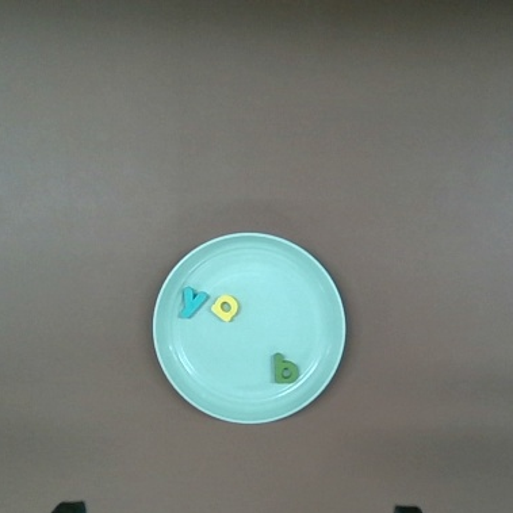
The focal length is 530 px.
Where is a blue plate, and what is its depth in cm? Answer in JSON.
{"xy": [251, 358], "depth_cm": 56.5}
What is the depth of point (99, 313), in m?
0.56
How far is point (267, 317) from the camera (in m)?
0.56
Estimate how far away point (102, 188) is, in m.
0.55
